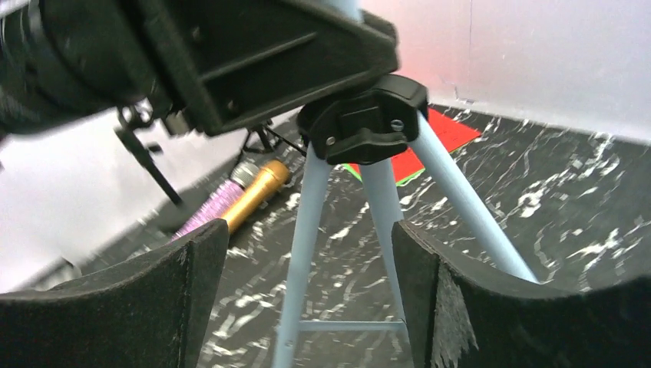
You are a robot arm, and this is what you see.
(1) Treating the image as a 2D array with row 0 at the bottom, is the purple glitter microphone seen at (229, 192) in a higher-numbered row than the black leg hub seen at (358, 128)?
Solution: no
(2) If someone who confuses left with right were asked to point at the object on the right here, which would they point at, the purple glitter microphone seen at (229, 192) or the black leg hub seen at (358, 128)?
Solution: the purple glitter microphone
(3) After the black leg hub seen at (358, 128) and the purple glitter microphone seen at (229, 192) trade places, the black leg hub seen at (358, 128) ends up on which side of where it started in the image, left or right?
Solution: left
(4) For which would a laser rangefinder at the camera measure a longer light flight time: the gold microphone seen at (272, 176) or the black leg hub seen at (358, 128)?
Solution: the gold microphone
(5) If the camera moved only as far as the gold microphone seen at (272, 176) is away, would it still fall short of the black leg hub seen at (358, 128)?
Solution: no
